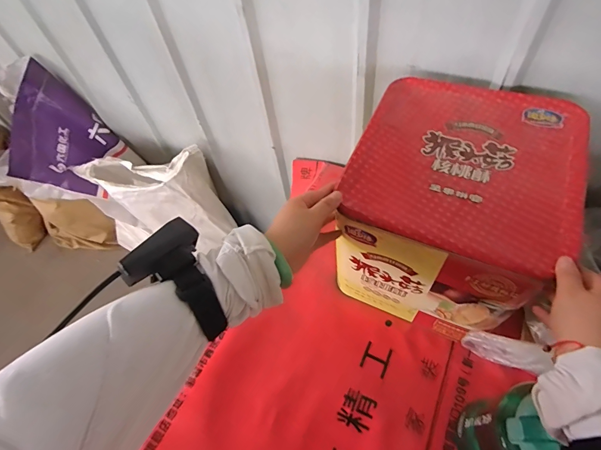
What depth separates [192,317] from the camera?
0.962ft

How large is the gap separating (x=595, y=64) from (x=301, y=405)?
640mm

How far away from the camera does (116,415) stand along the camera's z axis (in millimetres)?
258

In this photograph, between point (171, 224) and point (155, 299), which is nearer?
point (155, 299)

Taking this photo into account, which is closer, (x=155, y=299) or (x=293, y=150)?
(x=155, y=299)

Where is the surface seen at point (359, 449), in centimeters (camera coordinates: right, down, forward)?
(8.8, 32.6, 49.3)

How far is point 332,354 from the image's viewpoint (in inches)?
22.59

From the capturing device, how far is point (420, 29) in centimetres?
49.6

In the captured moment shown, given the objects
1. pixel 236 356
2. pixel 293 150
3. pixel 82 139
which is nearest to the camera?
pixel 236 356

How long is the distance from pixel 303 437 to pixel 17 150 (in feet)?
3.94

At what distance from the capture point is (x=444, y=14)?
1.526ft

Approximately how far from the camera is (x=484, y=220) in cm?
37.1

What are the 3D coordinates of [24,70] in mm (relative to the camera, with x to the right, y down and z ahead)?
(-830, -468, 1119)

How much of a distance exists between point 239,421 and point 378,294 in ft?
0.95

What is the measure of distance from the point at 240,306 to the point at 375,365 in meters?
0.34

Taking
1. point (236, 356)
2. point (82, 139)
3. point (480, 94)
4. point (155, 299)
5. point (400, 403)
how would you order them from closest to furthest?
point (155, 299), point (480, 94), point (400, 403), point (236, 356), point (82, 139)

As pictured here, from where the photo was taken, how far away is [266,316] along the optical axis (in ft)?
2.04

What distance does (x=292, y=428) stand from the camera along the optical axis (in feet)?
1.70

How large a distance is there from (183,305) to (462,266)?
29.0 cm

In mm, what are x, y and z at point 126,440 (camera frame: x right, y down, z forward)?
(-128, 161, 268)

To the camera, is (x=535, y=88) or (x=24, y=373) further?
(x=535, y=88)

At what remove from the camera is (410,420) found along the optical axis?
0.50m

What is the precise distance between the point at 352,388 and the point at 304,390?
0.08 meters
